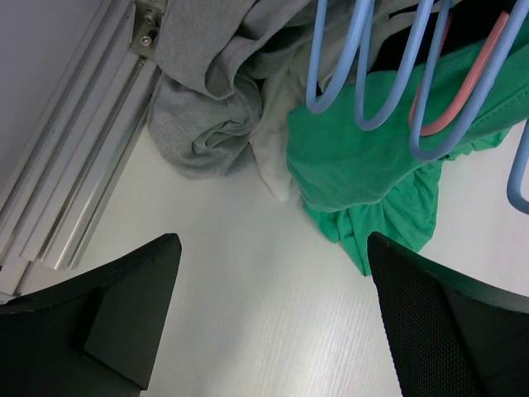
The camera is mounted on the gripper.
**Question:** how much left or right till im lined up with the grey garment located at (199, 132)
Answer in inches. Reply in plain English.
**Answer:** Maybe 2.9 in left.

**Question:** How far should the end effector advance along its axis to be level with the grey garment located at (199, 132)? Answer in inches. Reply in plain English.
**Answer:** 7.4 in.

